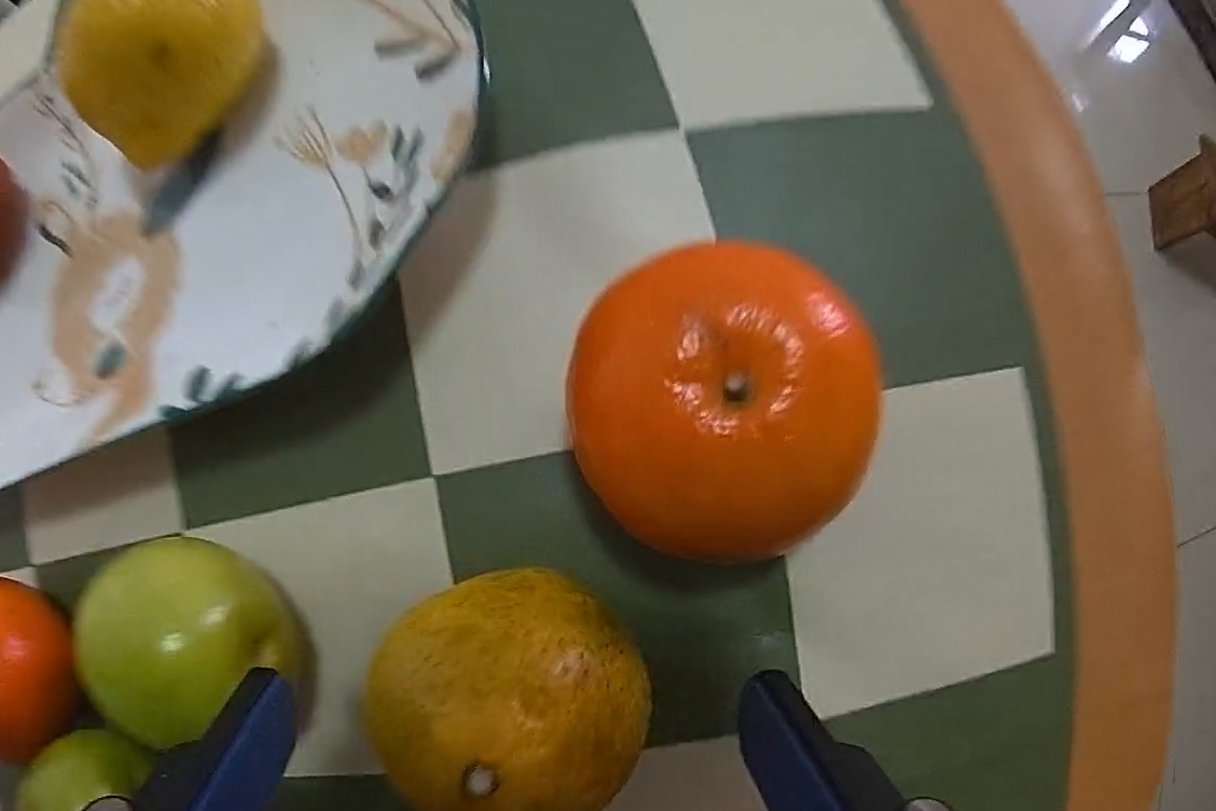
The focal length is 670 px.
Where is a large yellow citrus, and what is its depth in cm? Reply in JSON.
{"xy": [510, 693], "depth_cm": 10.9}
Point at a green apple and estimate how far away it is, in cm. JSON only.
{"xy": [175, 616], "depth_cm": 13.3}
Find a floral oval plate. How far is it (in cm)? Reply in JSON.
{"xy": [156, 294], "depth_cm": 17.2}
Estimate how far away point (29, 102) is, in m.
0.170
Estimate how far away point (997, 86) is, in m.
0.127
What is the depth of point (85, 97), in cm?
12.8
